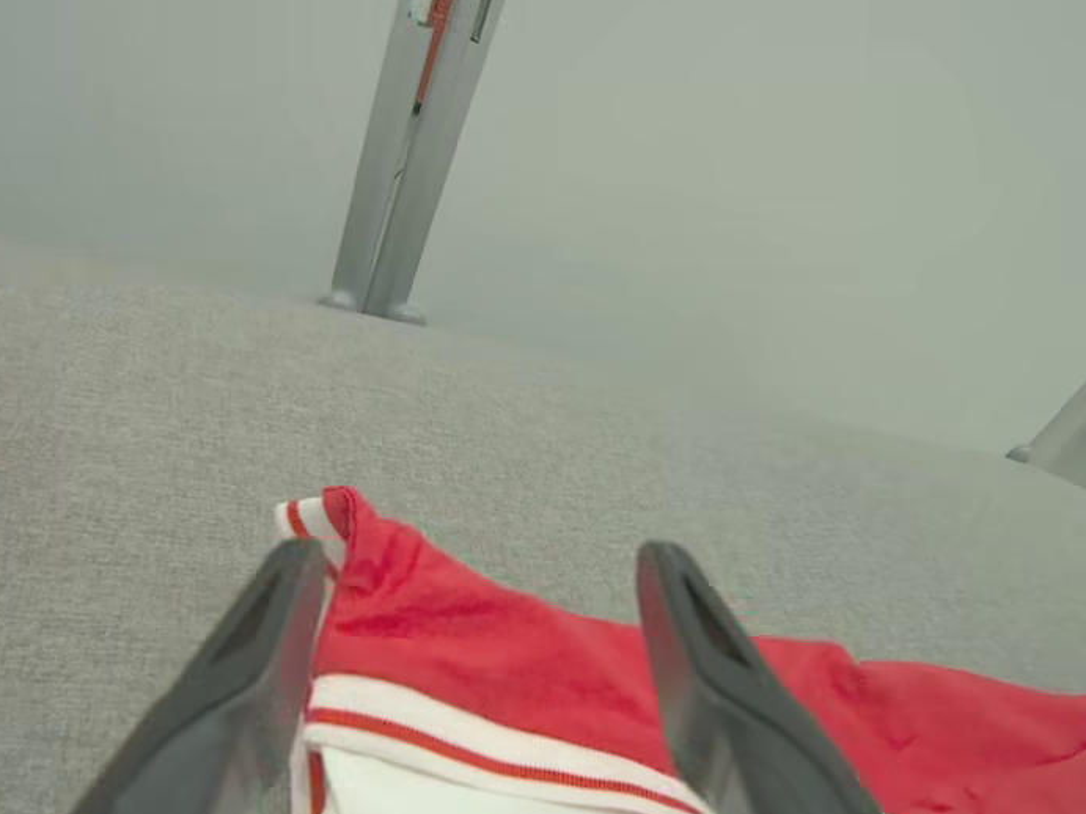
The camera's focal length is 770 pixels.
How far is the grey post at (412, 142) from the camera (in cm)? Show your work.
Real size ~ 7.5 cm
Endpoints: (365, 131), (454, 153)
Size in the image = sqrt((454 - 365)**2 + (153 - 131)**2) = 92 px
Distance = focal length * real size / size in the image = 770 * 7.5 / 92 = 62.8 cm
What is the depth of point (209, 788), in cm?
7.1
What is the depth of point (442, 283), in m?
0.726
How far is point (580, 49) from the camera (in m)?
0.614
